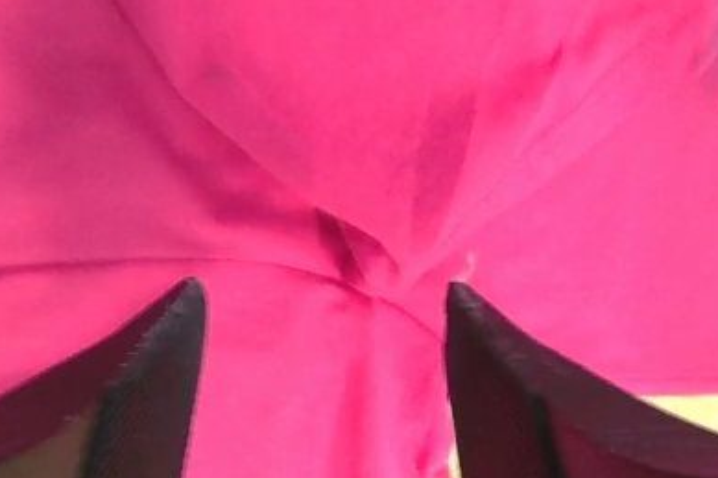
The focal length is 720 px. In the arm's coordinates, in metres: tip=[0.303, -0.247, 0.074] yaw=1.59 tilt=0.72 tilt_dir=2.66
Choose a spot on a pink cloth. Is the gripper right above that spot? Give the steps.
Pink cloth: at (335, 35)
Going straight down, the gripper lands at: (241, 231)
Error right in the image ~ 0.029 m
Error up in the image ~ 0.053 m
Image right, in the arm's axes = (cos(yaw), sin(yaw)) = (cos(1.59), sin(1.59)) = (-0.019, 1.000)
Image up, in the arm's axes = (-sin(yaw), cos(yaw)) = (-1.000, -0.019)
Move = error right * image right + error up * image up = 0.029 * (-0.019, 1.000) + 0.053 * (-1.000, -0.019) = (-0.054, 0.028) m
Target = tip + move = (0.303, -0.247) + (-0.054, 0.028) = (0.249, -0.219) m
Distance to move = sqrt((-0.054)**2 + 0.028**2) = 0.061 m
Lined up (within 0.02 m)? 0.061 >= 0.02, so no
